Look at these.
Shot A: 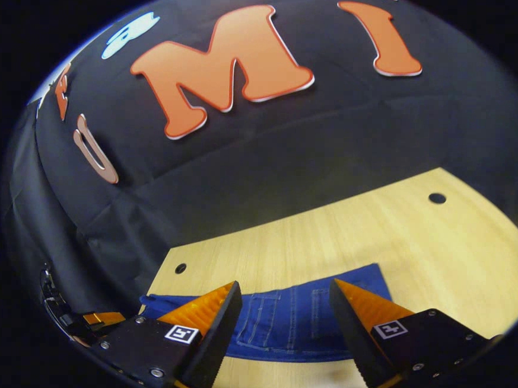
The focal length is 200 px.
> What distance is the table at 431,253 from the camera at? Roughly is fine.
Maybe 23 centimetres.
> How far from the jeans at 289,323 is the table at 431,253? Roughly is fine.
I'd say 30 centimetres.
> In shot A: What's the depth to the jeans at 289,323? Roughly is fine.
About 24 centimetres.
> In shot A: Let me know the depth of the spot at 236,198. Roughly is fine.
52 centimetres from the camera.
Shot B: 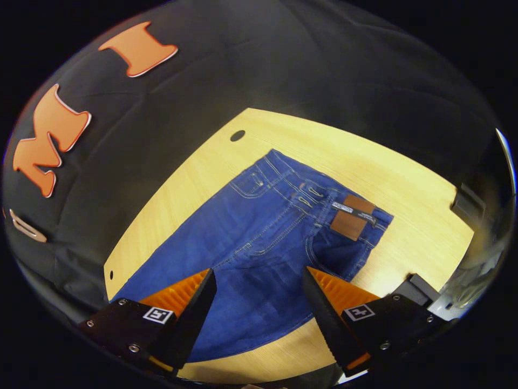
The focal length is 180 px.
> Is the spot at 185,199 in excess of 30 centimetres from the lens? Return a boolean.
true
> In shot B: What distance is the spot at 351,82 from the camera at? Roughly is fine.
The spot at 351,82 sits about 40 centimetres away.
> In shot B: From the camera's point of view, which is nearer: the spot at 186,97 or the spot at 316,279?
The spot at 316,279 is nearer.
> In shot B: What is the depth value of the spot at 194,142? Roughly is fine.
That's 54 centimetres.
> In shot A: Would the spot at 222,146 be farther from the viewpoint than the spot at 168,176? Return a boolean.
false
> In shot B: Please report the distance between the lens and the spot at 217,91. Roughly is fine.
Close to 46 centimetres.
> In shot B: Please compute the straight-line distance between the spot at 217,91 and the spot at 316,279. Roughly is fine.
I'd say 60 centimetres.
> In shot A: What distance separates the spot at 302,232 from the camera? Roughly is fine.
Estimated at 47 centimetres.
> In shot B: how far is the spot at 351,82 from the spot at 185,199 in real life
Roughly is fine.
Around 68 centimetres.
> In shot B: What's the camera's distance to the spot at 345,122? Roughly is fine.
Approximately 58 centimetres.
